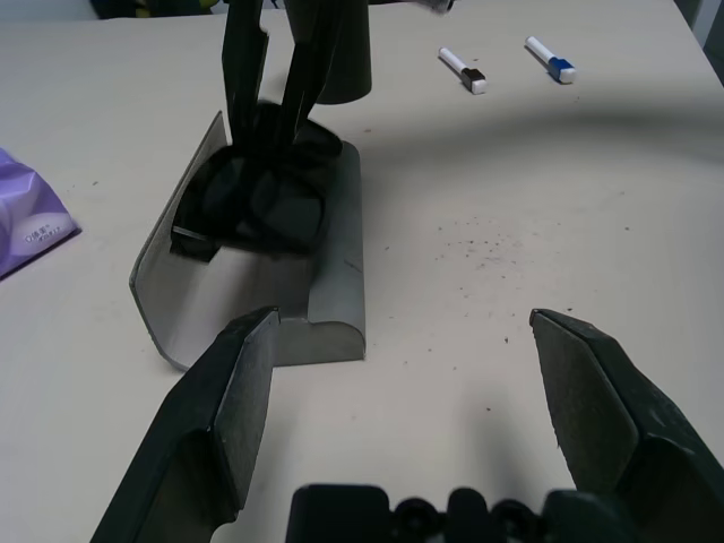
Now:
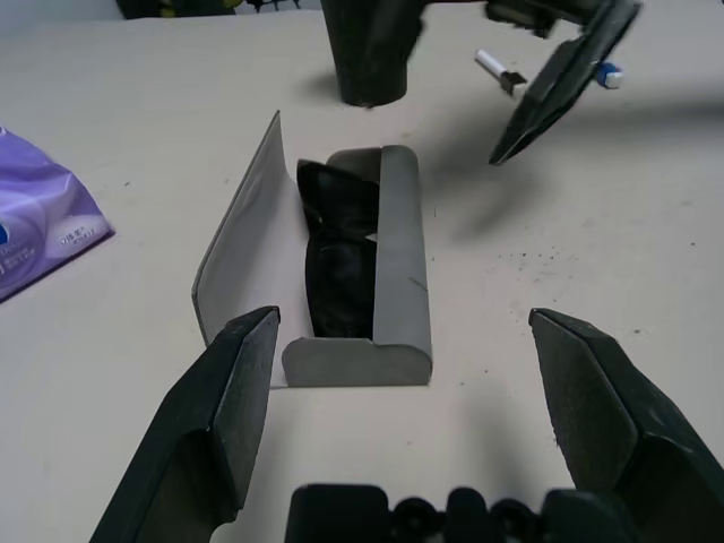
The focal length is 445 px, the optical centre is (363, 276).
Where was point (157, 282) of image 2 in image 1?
[122, 276]
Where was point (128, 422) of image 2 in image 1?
[90, 408]
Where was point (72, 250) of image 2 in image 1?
[38, 248]
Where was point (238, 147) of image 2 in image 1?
hidden
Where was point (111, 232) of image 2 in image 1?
[77, 230]
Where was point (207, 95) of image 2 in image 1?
[176, 94]
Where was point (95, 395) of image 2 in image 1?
[59, 384]
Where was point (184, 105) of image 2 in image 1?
[154, 105]
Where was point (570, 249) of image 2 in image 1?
[515, 236]
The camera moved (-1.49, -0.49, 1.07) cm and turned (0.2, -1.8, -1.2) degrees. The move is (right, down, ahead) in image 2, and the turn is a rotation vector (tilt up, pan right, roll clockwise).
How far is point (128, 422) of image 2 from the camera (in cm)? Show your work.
Same point in image 1: (90, 408)
Lens distortion: small
With the camera's turn undone = (90, 408) rotated by (-0.2, 1.8, 1.2) degrees = (106, 402)
Shift in x = 106 - 128 = -22 px
Pixels from centre = 106 - 363 = -257 px
Depth = (focal length · move right - pixels from centre · move ahead) / shift = (445 · (-1.49) - (-257) · 1.07) / (-22) = (-663.05 - (-274.99)) / (-22) = -388.06 / (-22) = 17.6 cm
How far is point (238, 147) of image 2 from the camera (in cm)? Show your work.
Same point in image 1: hidden, so can't triangulate
Depth by eye ≈ 35.1 cm
